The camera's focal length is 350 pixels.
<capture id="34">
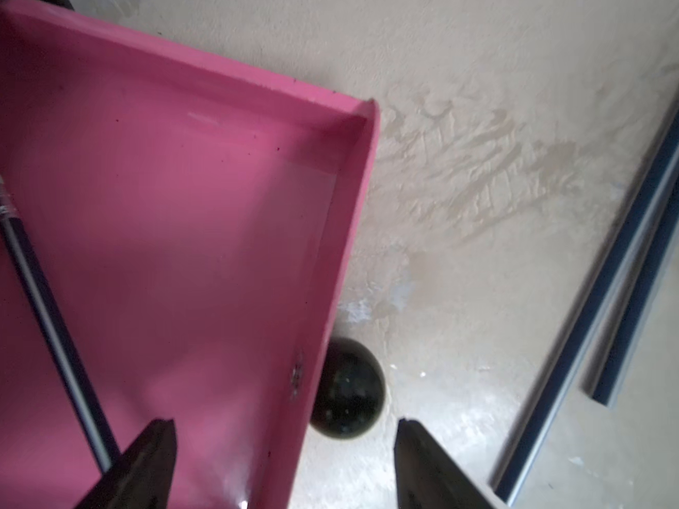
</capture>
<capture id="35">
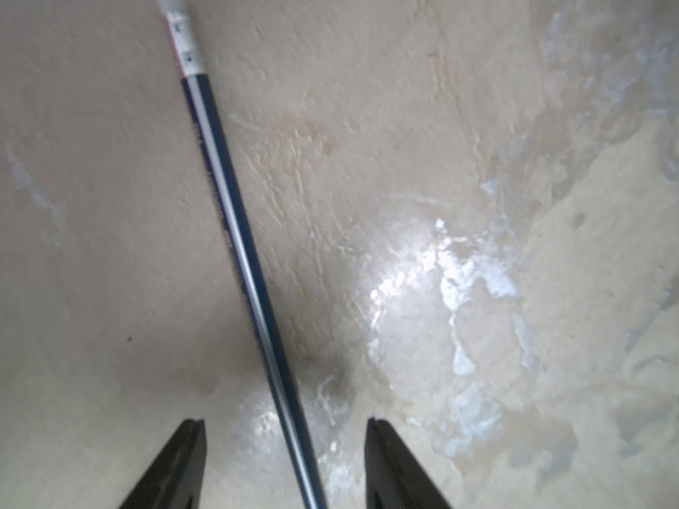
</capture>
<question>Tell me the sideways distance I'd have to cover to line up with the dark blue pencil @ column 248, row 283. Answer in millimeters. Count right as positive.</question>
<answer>-12</answer>
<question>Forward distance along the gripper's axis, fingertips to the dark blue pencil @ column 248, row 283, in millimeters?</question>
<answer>17</answer>
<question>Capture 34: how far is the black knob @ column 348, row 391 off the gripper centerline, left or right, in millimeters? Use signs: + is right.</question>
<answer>18</answer>
